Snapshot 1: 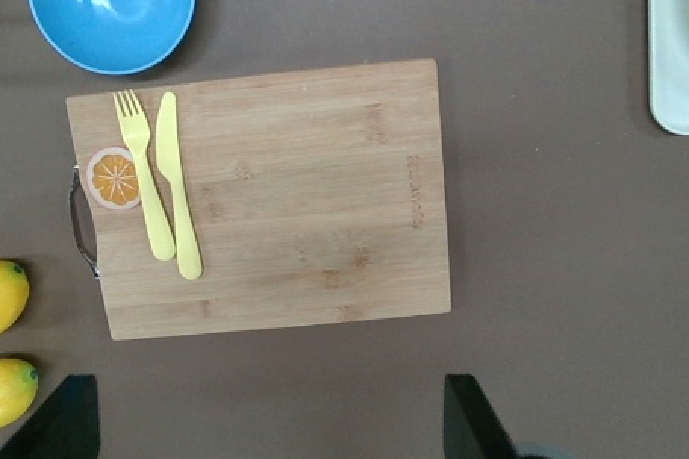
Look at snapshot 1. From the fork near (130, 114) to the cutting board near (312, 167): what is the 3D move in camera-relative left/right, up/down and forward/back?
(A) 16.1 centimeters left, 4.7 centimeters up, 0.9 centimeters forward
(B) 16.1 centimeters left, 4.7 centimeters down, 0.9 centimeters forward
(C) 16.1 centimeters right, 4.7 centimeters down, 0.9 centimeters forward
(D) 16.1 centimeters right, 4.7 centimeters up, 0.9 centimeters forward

C

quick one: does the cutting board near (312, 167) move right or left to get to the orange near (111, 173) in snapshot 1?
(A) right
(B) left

B

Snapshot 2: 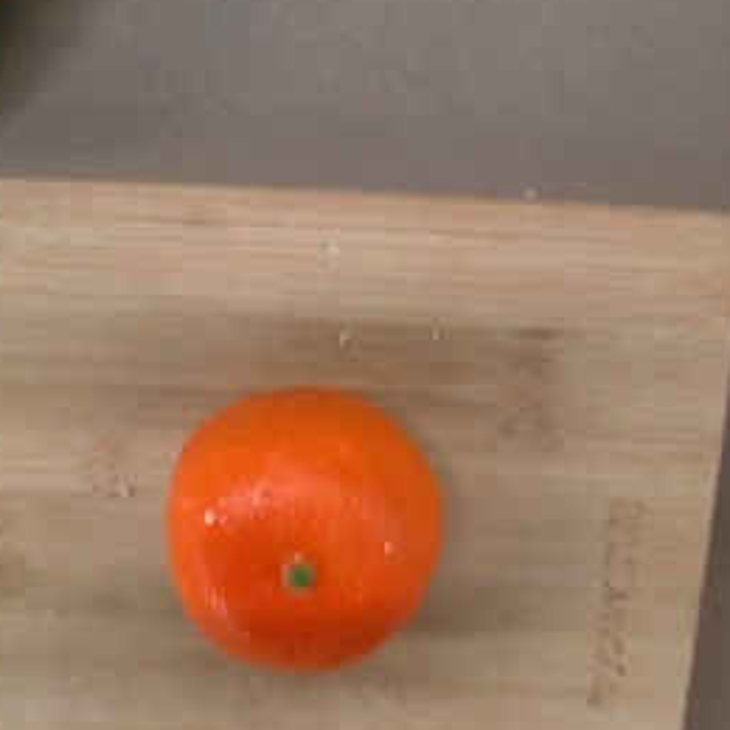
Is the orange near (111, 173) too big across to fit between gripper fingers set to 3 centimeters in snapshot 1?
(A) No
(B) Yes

B

